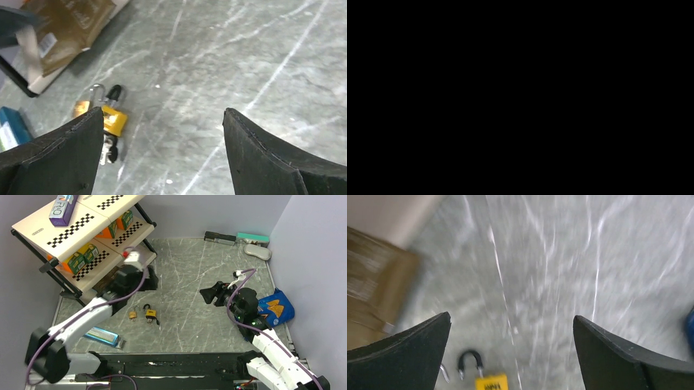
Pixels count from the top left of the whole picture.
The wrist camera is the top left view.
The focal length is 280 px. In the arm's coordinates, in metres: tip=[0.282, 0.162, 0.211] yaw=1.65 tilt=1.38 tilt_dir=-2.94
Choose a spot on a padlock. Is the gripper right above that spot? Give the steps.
Padlock: at (113, 120)
Going straight down, the gripper lands at: (270, 166)
Error right in the image ≈ -0.215 m
Error up in the image ≈ 0.082 m
Image right, in the arm's axes = (cos(yaw), sin(yaw)) = (cos(1.65), sin(1.65)) = (-0.079, 0.997)
Image up, in the arm's axes = (-sin(yaw), cos(yaw)) = (-0.997, -0.079)
Move = error right · image right + error up · image up = -0.215 · (-0.079, 0.997) + 0.082 · (-0.997, -0.079) = (-0.065, -0.221) m
Target = tip + move = (0.282, 0.162) + (-0.065, -0.221) = (0.217, -0.059) m
Length of the move = √((-0.065)² + (-0.221)²) = 0.230 m
Lined up (within 0.02 m)? 0.230 ≥ 0.02, so no
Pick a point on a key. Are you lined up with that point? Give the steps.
Key: at (110, 153)
Going straight down, the gripper lands at: (270, 166)
Error right in the image ≈ -0.224 m
Error up in the image ≈ 0.036 m
Image right, in the arm's axes = (cos(yaw), sin(yaw)) = (cos(1.65), sin(1.65)) = (-0.079, 0.997)
Image up, in the arm's axes = (-sin(yaw), cos(yaw)) = (-0.997, -0.079)
Move = error right · image right + error up · image up = -0.224 · (-0.079, 0.997) + 0.036 · (-0.997, -0.079) = (-0.018, -0.226) m
Target = tip + move = (0.282, 0.162) + (-0.018, -0.226) = (0.264, -0.064) m
Length of the move = √((-0.018)² + (-0.226)²) = 0.227 m
Lined up (within 0.02 m)? 0.227 ≥ 0.02, so no
